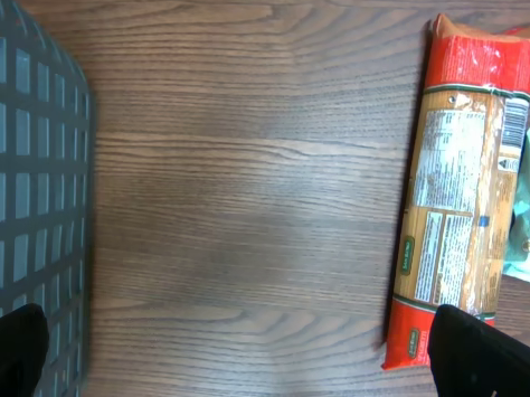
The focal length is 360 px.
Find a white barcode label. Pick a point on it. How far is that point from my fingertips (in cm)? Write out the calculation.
Where the fingertips would meet: at (227, 325), depth ≈ 9.5 cm
White barcode label: at (517, 105), depth ≈ 28.7 cm
Forward = object depth - fingertip depth = 28.7 - 9.5 = 19.2 cm
Right of the fingertips ≈ 22.9 cm
Down from the fingertips ≈ -10.7 cm
Distance = √(forward² + right² + down²) = √(19.2² + 22.9² + (-10.7)²) = 31.7 cm
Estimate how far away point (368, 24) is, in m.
0.326
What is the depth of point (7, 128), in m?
0.196
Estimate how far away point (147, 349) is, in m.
0.356
